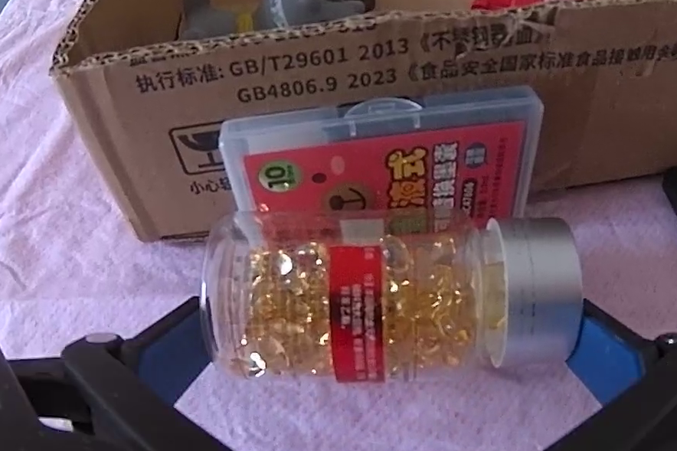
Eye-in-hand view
I need the width of the pill bottle located at column 355, row 299. Use m. Number only. Answer: 0.04
What's the distance between the pill bottle located at column 355, row 299 and the cardboard box located at column 674, row 67 in m? Number only. Answer: 0.12
What depth does the camera see the pill bottle located at column 355, row 299 at in m? Number only. Answer: 0.12
Roughly how long would you say the pill bottle located at column 355, row 299 is in m? Number only. Answer: 0.09
